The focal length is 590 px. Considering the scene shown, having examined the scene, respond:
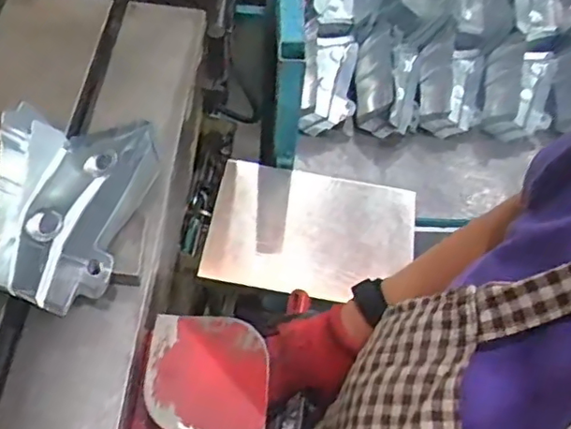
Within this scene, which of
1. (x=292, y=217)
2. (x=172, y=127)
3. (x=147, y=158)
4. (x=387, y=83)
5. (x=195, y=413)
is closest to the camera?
(x=195, y=413)

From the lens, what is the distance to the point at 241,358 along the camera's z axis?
56.8 cm

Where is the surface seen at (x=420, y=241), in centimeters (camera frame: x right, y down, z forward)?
(26.5, 5.2, 115.3)

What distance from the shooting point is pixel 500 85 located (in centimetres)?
129.9

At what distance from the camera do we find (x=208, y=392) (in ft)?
1.821

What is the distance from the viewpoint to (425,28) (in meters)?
1.357

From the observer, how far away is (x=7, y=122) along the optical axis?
23.98 inches

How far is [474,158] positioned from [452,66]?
0.750 ft

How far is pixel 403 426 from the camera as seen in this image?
10.38 inches

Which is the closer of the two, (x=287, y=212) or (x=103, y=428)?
(x=103, y=428)

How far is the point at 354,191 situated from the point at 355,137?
0.368m

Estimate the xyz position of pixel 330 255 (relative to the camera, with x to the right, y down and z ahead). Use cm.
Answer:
(7.3, 6.5, 94.3)

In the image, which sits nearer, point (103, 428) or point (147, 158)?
point (103, 428)

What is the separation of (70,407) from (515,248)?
476 millimetres

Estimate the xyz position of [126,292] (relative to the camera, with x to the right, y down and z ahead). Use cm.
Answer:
(-17.1, 8.4, 63.6)

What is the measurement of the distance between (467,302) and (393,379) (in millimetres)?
51

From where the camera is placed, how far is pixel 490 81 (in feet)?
4.288

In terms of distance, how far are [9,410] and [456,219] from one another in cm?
89.5

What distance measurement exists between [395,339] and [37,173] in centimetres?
47.0

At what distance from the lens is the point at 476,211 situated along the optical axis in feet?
3.989

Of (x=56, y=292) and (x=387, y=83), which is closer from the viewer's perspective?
(x=56, y=292)

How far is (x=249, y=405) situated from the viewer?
0.546 metres

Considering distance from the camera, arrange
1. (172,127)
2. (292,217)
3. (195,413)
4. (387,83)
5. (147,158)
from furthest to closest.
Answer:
(387,83) > (292,217) > (172,127) > (147,158) > (195,413)
